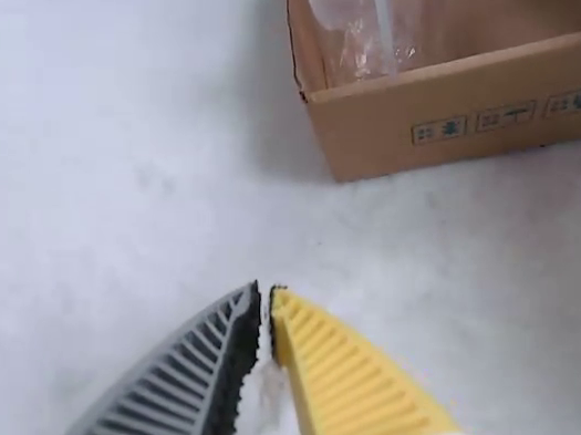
Question: Please tell me the depth of the surface at 478,131 as seen from the camera. Use inches. Round it.
Answer: 7

Question: I'd like the distance from the camera to the surface at 384,319. Use inches. Round it.
Answer: 7

Question: What's the camera depth reading for the surface at 214,122, in inches? Round it.
Answer: 10

Question: How far is it from the surface at 123,23 over to the surface at 384,319, in inches? Round it.
Answer: 10

Question: Check: the surface at 360,372 nearer than 7 inches to camera? (yes/no)
Answer: yes

Question: How much further away from here is the surface at 123,23 than the surface at 29,341, in inches? Round it.
Answer: 4

Question: How far does the camera sit from the surface at 110,72, in inches? Round it.
Answer: 12

